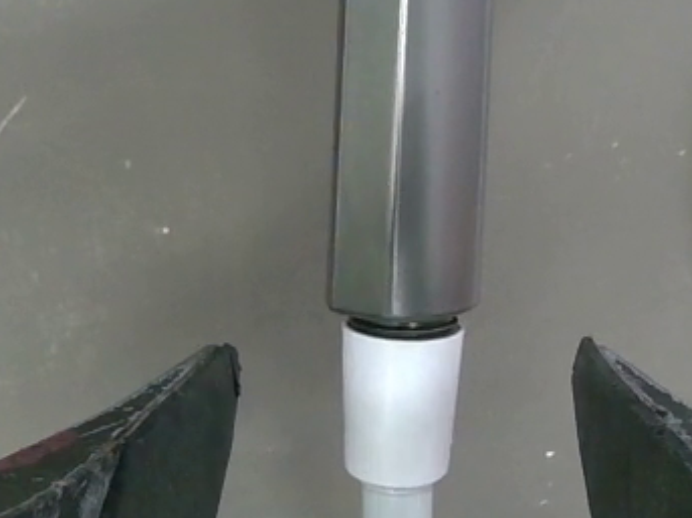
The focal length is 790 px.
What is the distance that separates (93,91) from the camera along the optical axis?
0.758 feet

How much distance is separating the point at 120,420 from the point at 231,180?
138 millimetres

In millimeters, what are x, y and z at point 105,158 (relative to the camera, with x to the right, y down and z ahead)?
(-67, -29, 231)

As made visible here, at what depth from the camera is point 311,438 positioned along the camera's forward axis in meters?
0.240

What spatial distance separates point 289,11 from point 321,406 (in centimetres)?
12.1

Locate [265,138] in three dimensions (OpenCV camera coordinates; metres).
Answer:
(-0.024, -0.036, 0.241)

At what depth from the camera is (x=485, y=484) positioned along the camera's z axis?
251mm

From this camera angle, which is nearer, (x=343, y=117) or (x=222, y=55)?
(x=343, y=117)

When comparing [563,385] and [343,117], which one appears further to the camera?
[563,385]

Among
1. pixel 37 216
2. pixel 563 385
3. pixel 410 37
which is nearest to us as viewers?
pixel 410 37

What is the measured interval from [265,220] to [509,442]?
106 mm

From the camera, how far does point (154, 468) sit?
10.6 centimetres

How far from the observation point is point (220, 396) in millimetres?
140

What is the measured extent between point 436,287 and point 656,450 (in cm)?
5.0

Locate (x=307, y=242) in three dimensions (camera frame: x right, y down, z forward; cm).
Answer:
(-1.1, -0.5, 24.2)

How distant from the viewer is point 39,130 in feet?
0.746

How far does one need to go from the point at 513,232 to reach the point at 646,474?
0.166m

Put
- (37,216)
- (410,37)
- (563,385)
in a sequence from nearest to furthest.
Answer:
(410,37) → (37,216) → (563,385)

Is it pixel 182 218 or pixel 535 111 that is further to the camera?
pixel 535 111

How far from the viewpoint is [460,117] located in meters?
0.131

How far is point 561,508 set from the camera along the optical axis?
25.7 cm

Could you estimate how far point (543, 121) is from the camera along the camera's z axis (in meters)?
0.262

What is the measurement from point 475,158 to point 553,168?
5.35 inches
